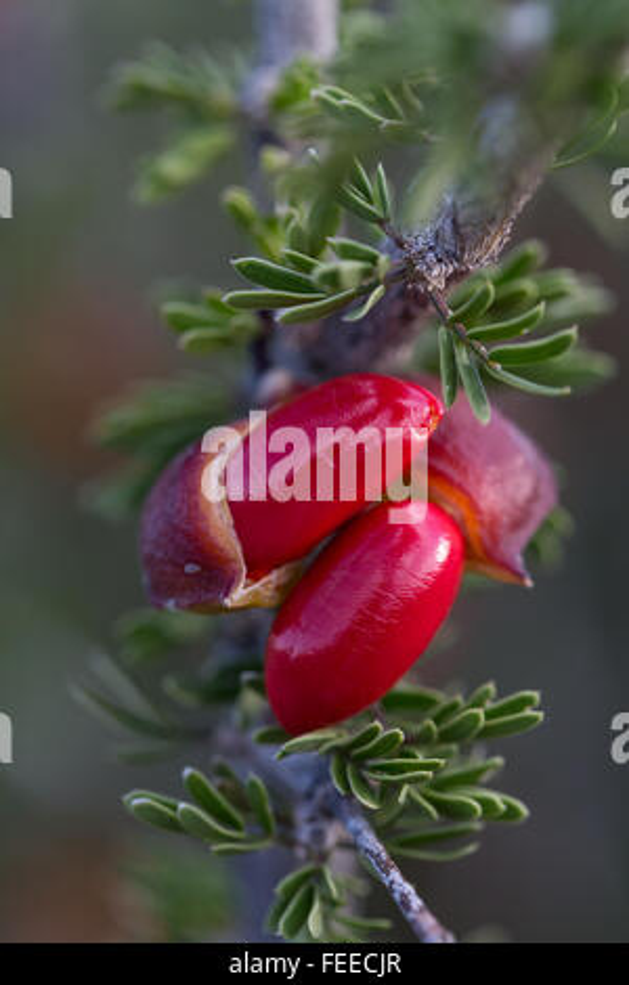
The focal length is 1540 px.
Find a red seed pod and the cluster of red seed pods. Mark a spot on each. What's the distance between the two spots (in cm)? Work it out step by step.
Red seed pod: at (271, 522), depth ≈ 6.9 cm
Cluster of red seed pods: at (363, 529), depth ≈ 7.0 cm
Difference in the image plane ≈ 0.4 cm
Depth difference = 7.0 - 6.9 = 0.1 cm
Straight-line distance = √(difference in the image plane² + depth difference²) = √(0.4² + 0.1²) = 0.4 cm
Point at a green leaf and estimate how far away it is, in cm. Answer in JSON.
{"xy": [267, 300], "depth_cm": 6.7}
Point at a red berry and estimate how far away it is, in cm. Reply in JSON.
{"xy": [363, 615], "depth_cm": 6.8}
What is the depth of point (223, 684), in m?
0.084
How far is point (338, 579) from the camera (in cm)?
6.9
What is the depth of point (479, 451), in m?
0.074
